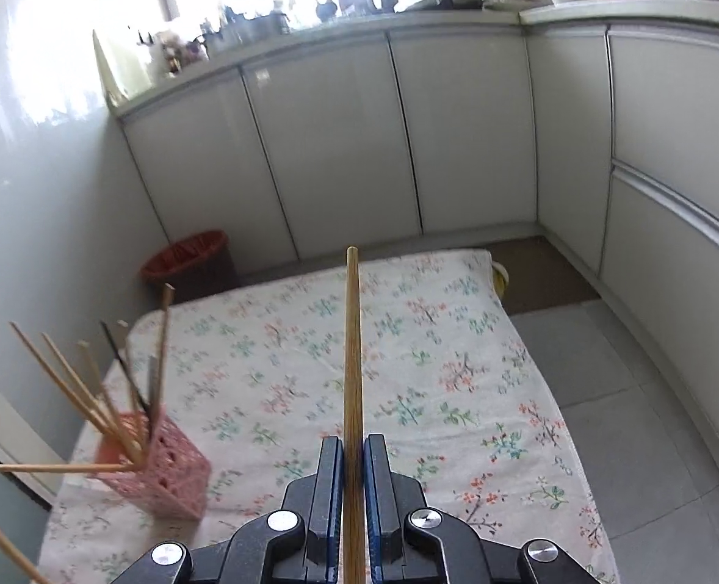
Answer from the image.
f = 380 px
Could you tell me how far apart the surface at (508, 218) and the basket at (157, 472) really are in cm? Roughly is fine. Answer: 119 cm.
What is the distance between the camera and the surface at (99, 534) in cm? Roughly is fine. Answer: 28 cm.
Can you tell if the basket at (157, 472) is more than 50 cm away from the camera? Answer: No.
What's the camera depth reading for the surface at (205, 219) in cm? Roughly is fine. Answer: 109 cm.
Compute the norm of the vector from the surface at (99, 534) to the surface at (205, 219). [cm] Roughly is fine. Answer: 97 cm.
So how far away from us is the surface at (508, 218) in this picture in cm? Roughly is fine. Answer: 116 cm.
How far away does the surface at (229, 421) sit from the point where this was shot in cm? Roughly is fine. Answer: 39 cm.
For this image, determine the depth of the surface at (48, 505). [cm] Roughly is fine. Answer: 33 cm.
